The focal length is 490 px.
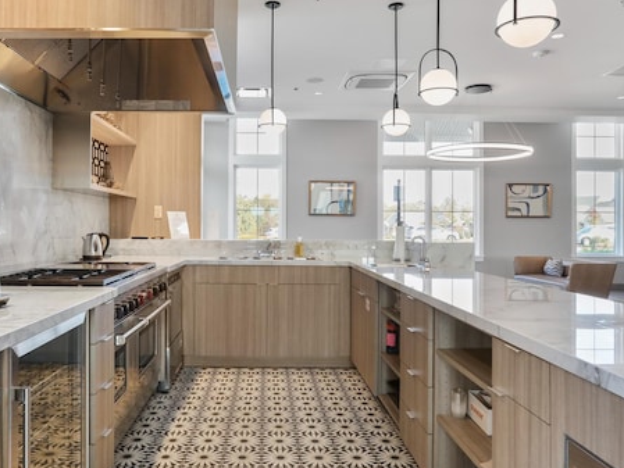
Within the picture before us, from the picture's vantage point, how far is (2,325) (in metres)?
1.27

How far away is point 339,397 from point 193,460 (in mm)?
1234

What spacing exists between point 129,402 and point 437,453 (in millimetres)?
1505

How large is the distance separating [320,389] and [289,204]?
5.74m

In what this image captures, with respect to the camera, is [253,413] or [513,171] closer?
[253,413]

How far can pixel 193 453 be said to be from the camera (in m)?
2.41

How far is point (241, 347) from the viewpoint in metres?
3.94

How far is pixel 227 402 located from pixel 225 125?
657cm

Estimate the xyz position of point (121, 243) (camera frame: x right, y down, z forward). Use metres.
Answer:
(-1.70, 0.09, 4.22)

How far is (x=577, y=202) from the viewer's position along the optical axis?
9.89 meters

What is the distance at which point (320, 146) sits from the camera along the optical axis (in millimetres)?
8993

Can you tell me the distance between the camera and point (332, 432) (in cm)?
274

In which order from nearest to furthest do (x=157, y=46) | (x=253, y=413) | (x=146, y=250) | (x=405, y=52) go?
1. (x=157, y=46)
2. (x=253, y=413)
3. (x=146, y=250)
4. (x=405, y=52)

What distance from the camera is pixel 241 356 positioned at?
12.9ft

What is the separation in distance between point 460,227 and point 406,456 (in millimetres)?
7665

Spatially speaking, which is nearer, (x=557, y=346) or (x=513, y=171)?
(x=557, y=346)

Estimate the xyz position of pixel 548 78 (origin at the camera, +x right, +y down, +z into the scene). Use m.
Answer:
(3.05, -2.03, 6.61)

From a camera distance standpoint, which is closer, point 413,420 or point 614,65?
point 413,420

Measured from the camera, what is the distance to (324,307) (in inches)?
157

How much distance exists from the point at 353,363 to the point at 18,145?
2.84m

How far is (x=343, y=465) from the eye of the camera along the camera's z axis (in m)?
2.36

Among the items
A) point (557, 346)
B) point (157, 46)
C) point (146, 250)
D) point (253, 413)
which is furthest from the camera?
point (146, 250)

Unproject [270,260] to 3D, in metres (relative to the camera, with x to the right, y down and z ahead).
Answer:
(-0.36, 0.22, 4.08)
